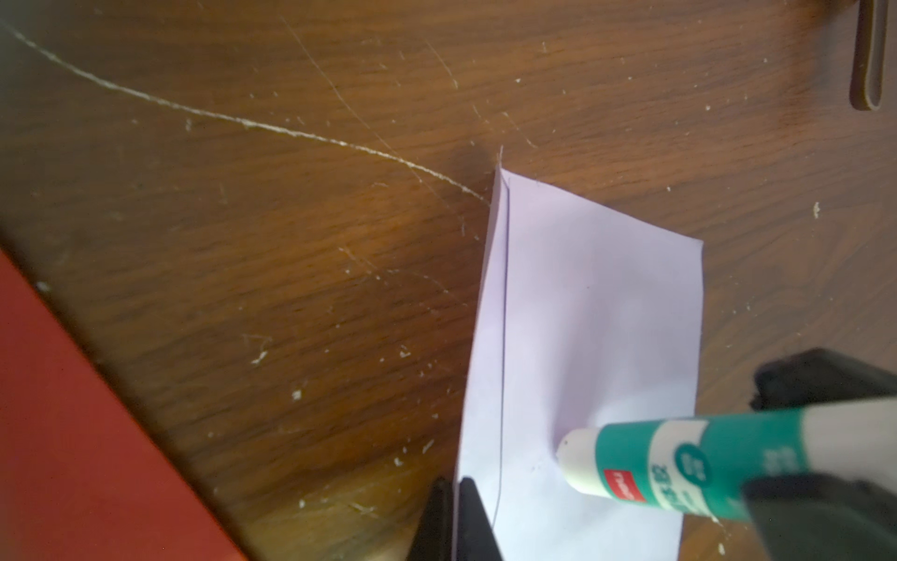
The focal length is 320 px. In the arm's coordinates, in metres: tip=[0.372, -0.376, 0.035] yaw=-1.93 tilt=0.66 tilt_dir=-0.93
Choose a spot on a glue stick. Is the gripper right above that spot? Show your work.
Glue stick: pixel (679, 466)
Going straight down, the gripper lands at: (438, 468)
Error right in the picture ≈ 0.047 m
Error up in the picture ≈ 0.010 m
Picture right, in the arm's axes = (cos(yaw), sin(yaw)) = (cos(-1.93), sin(-1.93)) = (-0.352, -0.936)
Picture up, in the arm's axes = (-sin(yaw), cos(yaw)) = (0.936, -0.352)
Move = error right * picture right + error up * picture up = 0.047 * (-0.352, -0.936) + 0.010 * (0.936, -0.352) = (-0.007, -0.048) m
Target = tip + move = (0.372, -0.376) + (-0.007, -0.048) = (0.365, -0.424) m
Length of the move = sqrt((-0.007)^2 + (-0.048)^2) = 0.049 m
Lined up (within 0.02 m)? 0.049 >= 0.02, so no
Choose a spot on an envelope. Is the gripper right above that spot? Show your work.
Envelope: pixel (582, 315)
Going straight down, the gripper lands at: (438, 468)
Error right in the picture ≈ 0.058 m
Error up in the picture ≈ 0.047 m
Picture right, in the arm's axes = (cos(yaw), sin(yaw)) = (cos(-1.93), sin(-1.93)) = (-0.352, -0.936)
Picture up, in the arm's axes = (-sin(yaw), cos(yaw)) = (0.936, -0.352)
Move = error right * picture right + error up * picture up = 0.058 * (-0.352, -0.936) + 0.047 * (0.936, -0.352) = (0.024, -0.071) m
Target = tip + move = (0.372, -0.376) + (0.024, -0.071) = (0.396, -0.447) m
Length of the move = sqrt(0.024^2 + (-0.071)^2) = 0.075 m
Lined up (within 0.02 m)? 0.075 >= 0.02, so no
